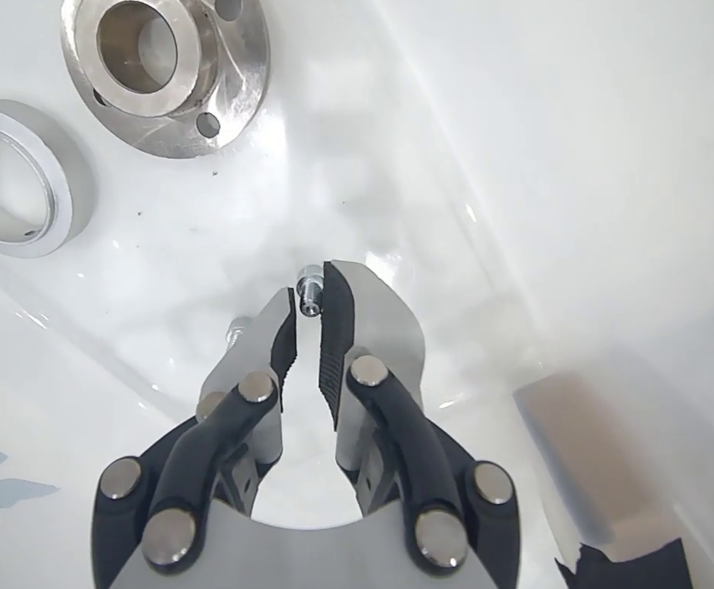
[INFO] the steel flange @ (167, 38) depth from viewpoint: 10.5 cm
[INFO] the point at (618, 1) camera range: 10.8 cm
[INFO] the point at (581, 115) depth estimate: 12.6 cm
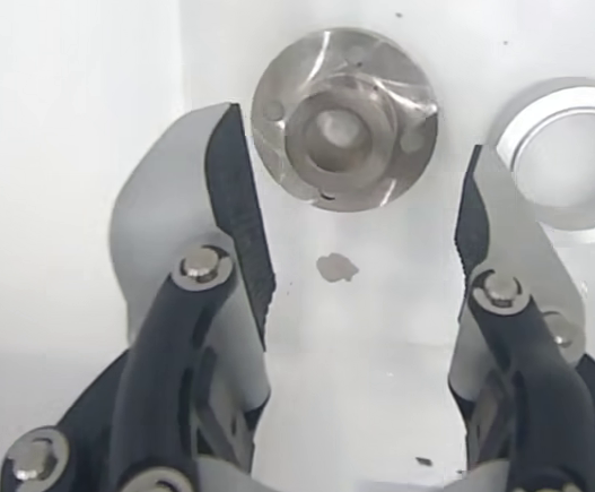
[INFO] the point at (330, 365) depth from viewpoint: 21.3 cm
[INFO] the flange @ (346, 132) camera range: 16.2 cm
[INFO] the point at (125, 381) depth estimate: 8.4 cm
